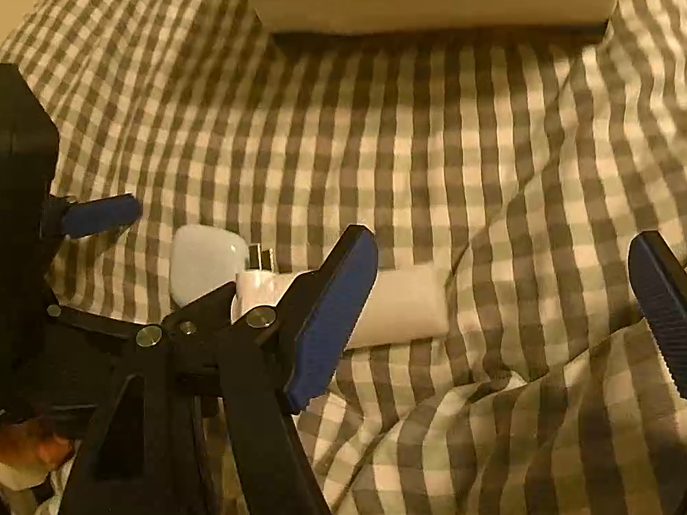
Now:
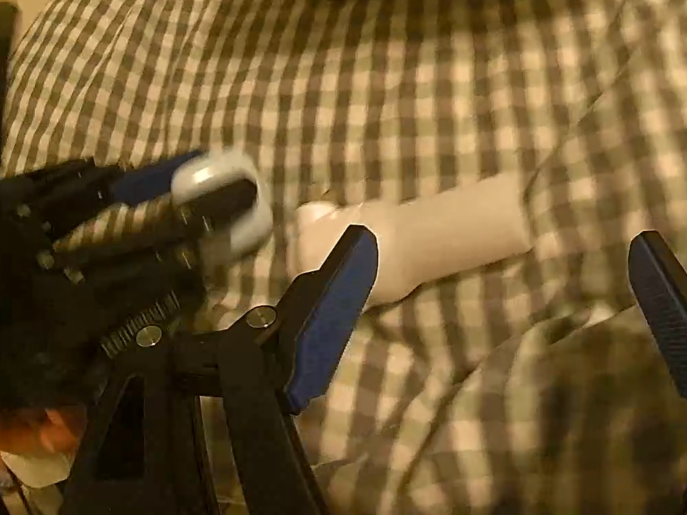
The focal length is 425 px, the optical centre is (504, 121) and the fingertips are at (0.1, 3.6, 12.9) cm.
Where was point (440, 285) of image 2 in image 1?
[371, 350]
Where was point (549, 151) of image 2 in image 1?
[478, 230]
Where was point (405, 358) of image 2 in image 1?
[340, 408]
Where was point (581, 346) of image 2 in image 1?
[491, 409]
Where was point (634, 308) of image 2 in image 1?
[543, 377]
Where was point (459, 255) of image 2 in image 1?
[384, 325]
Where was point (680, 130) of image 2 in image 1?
[601, 221]
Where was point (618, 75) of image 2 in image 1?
[550, 161]
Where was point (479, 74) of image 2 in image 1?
[419, 149]
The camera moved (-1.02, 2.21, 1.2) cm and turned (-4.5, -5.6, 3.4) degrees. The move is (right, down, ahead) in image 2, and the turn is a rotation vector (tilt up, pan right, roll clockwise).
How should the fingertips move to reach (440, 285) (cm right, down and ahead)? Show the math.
In image 1: (371, 350)
Lens distortion: too large to triangulate
Depth ~ 15.8 cm
Right of the camera ~ -2.5 cm
Down from the camera ~ 6.5 cm
Offset = (right, down, depth) - fingertips = (-2.5, 6.5, 15.8) - (0.1, 3.6, 12.9) = (-2.6, 2.9, 2.9) cm
Between the fingers? no
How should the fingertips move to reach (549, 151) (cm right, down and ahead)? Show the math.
In image 1: (478, 230)
Lens distortion: small
With the camera's turn undone = (478, 230) rotated by (4.5, 5.6, -3.4) degrees = (525, 195)
Disparity in y = 195 - 151 = 44 px
Pixels from centre = 195 - 121 = 74 px
Depth = (focal length * move down - pixels from centre * move ahead) / disparity = (425 * 2.21 - 74 * 1.2) / 44 = (939.25 - 88.8) / 44 = 850.45 / 44 = 19.3 cm
Right of the camera = (x - centre x) * depth / focal length = (549 - 504) * 19.3 / 425 = 2.0 cm
Down from the camera = (y - centre y) * depth / focal length = (151 - 121) * 19.3 / 425 = 1.4 cm
Offset = (right, down, depth) - fingertips = (2.0, 1.4, 19.3) - (0.1, 3.6, 12.9) = (1.9, -2.2, 6.4) cm
Between the fingers? no
